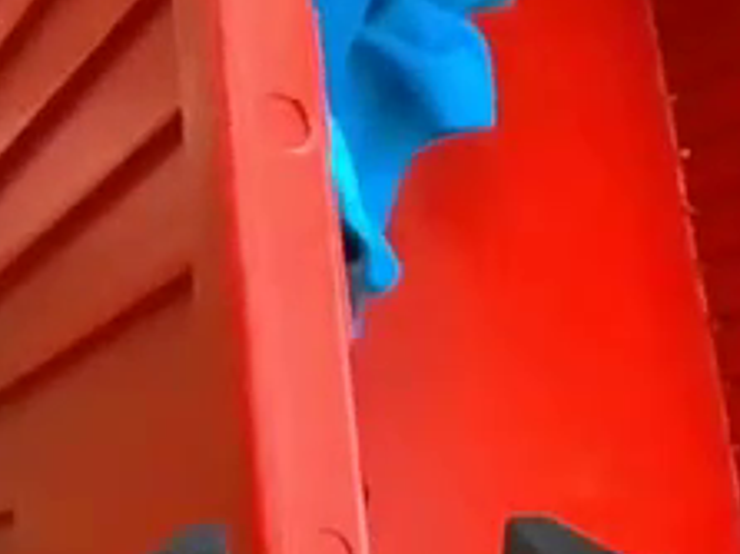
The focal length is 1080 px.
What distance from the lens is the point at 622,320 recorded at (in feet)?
1.75

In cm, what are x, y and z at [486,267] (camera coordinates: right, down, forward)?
(4.9, -0.3, 48.4)

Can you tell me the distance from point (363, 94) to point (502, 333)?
6.20 inches

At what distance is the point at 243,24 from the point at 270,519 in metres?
0.07

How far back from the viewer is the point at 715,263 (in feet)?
1.90

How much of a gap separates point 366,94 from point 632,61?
29.1 cm

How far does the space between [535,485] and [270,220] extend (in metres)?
0.33

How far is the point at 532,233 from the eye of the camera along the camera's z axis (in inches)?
20.09

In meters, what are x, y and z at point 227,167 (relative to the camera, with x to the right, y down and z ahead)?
(-0.021, -0.016, 0.160)

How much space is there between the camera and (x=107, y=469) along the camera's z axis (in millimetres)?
220

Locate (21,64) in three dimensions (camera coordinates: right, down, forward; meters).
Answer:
(-0.095, -0.058, 0.294)

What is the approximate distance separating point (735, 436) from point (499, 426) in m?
0.16

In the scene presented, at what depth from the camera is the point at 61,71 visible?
266 mm

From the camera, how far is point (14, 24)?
0.944 ft

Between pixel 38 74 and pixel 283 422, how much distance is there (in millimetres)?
170

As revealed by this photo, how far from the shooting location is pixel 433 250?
46.7 cm

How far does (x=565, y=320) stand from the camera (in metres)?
0.51

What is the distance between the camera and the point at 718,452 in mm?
551
